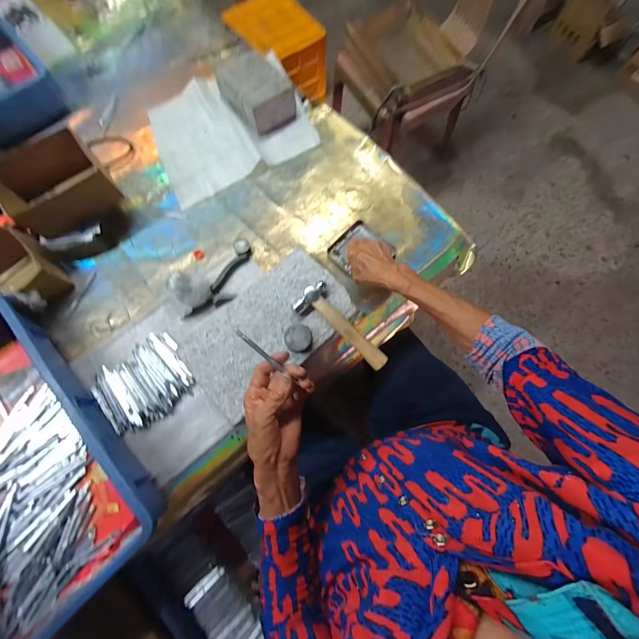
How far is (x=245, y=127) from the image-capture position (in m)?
0.609

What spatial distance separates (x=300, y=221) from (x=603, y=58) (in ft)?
6.751

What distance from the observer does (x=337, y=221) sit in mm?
556

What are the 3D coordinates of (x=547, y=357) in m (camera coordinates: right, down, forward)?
(0.250, 0.041, 0.315)

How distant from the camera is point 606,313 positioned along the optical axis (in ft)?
3.465

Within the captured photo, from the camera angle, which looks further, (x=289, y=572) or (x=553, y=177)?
(x=553, y=177)

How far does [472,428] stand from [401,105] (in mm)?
885

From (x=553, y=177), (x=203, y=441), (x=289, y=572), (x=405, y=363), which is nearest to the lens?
(x=289, y=572)

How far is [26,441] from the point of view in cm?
45.1

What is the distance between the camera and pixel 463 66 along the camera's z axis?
821 millimetres

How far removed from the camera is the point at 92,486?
0.436 meters

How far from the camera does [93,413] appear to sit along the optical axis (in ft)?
1.401

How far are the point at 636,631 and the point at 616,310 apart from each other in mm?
1361

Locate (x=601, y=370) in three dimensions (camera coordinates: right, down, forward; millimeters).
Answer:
(995, 181, 1014)

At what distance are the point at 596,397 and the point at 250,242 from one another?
0.519 meters

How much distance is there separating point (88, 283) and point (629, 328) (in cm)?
164.8

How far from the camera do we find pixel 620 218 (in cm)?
124.8

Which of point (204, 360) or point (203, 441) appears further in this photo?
point (203, 441)

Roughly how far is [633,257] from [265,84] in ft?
4.835

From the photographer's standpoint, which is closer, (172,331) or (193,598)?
(172,331)

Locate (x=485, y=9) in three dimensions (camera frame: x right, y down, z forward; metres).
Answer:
(0.488, -0.914, 0.846)

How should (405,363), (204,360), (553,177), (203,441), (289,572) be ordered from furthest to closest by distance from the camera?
(553,177) → (405,363) → (203,441) → (204,360) → (289,572)

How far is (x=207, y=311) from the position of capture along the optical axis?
50.7cm
